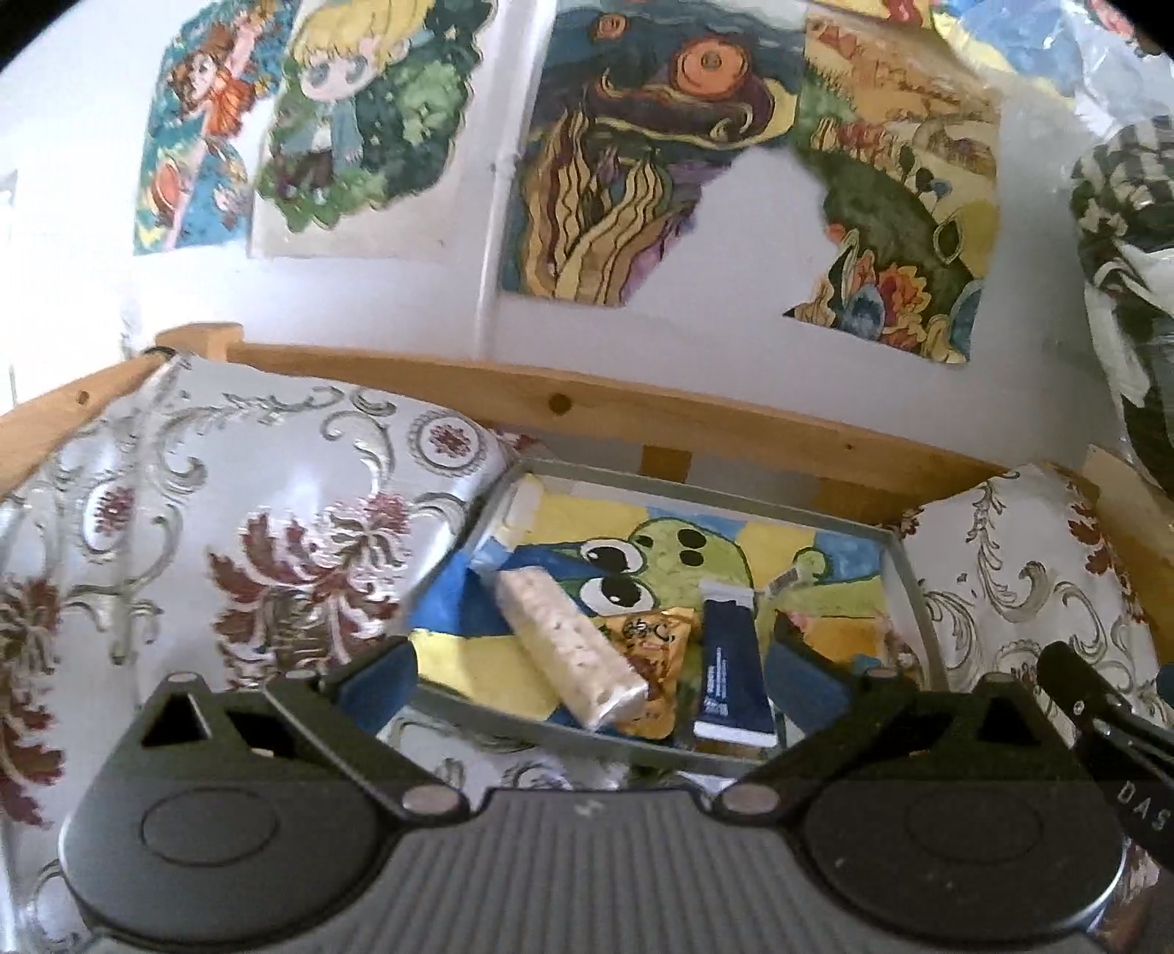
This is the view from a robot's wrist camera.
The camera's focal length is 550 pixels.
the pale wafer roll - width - 4.3 centimeters
